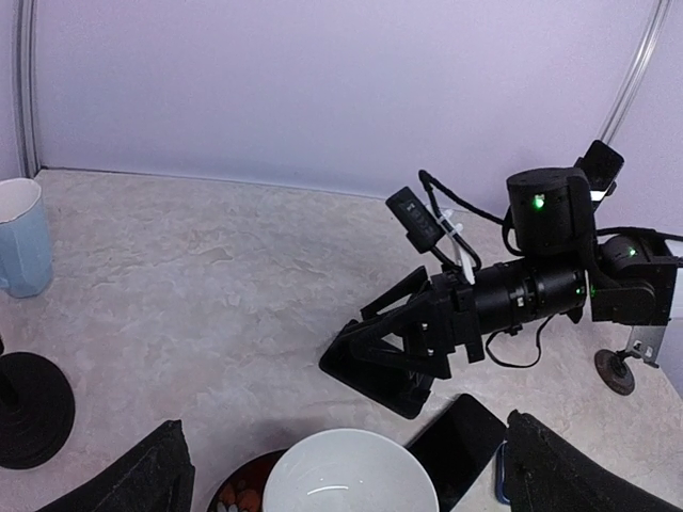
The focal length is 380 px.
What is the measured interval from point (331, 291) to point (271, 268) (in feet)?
0.264

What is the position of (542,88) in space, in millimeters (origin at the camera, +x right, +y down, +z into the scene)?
(410, -346, 646)

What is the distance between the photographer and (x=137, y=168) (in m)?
0.572

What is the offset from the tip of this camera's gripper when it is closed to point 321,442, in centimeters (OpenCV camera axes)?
(-1.6, 7.6, 14.3)

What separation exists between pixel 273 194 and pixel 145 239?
0.764 feet

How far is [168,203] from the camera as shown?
51.2cm

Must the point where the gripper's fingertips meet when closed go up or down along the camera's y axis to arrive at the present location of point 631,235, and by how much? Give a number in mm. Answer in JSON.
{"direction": "up", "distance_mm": 69}

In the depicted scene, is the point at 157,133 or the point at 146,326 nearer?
the point at 146,326

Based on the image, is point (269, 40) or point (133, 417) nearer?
point (133, 417)

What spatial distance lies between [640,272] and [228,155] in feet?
1.955

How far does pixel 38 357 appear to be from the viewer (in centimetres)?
26.0

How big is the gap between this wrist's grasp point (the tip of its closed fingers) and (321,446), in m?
0.165

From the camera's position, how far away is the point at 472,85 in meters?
0.618

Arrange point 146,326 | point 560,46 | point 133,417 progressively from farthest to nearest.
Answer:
1. point 560,46
2. point 146,326
3. point 133,417

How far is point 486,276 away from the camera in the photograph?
11.31 inches

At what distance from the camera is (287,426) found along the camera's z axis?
0.309 m

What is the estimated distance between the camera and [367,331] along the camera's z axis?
290 millimetres

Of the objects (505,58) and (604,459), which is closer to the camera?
(604,459)

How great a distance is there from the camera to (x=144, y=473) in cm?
6.8

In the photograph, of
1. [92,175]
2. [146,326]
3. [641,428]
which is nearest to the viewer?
[146,326]

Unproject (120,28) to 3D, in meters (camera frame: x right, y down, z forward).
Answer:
(-0.330, -0.339, 0.419)

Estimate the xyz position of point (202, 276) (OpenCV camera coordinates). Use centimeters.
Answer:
(-16.5, 2.4, 42.1)

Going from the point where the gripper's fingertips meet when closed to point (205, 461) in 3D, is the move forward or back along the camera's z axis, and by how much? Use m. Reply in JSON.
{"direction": "forward", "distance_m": 0.166}

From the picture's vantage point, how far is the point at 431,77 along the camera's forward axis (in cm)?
59.4

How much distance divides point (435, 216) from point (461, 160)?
481 millimetres

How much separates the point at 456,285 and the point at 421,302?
0.032 metres

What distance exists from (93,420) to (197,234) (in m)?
0.285
